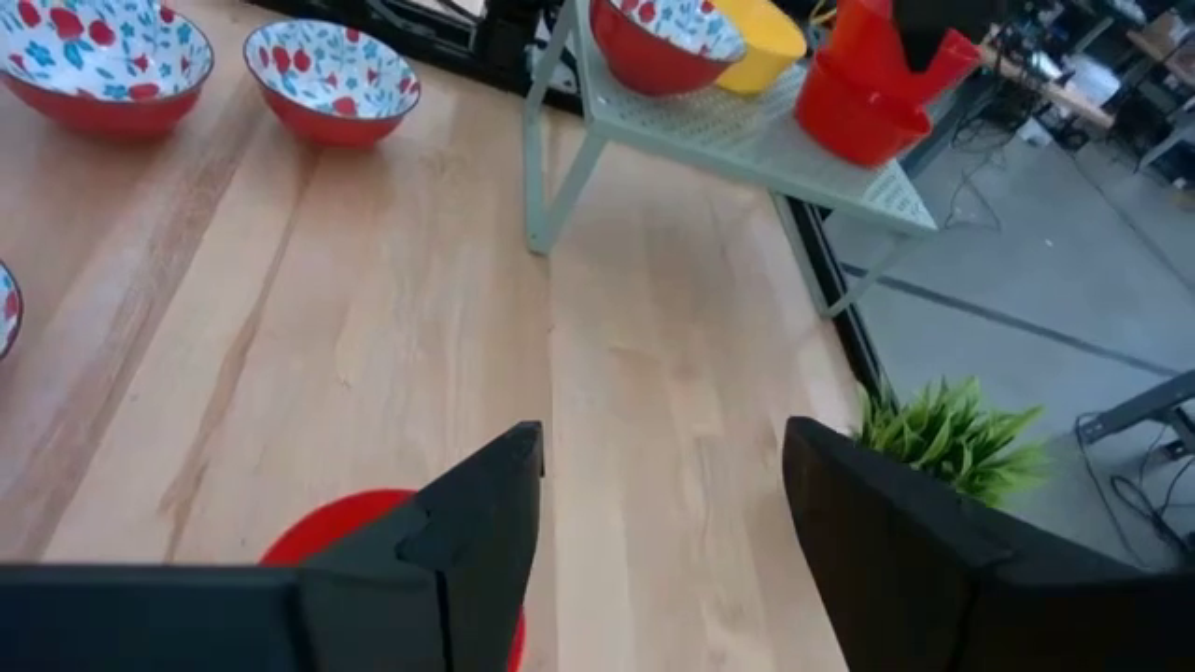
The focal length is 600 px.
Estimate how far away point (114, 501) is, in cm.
27.8
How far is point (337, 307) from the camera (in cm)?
38.8
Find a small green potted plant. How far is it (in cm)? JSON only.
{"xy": [936, 432], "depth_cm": 35.1}
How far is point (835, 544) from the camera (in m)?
0.085
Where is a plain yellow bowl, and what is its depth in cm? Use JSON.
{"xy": [773, 38], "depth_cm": 48.9}
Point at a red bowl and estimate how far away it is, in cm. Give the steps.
Position in the image: (665, 62)
Edges: (600, 48), (744, 48)
Size in pixels = 744 - 600 = 144 px
Actual size ≈ 10.6 cm
Depth = focal length × actual size / size in pixels = 600 × 10.6 / 144 = 44.2 cm
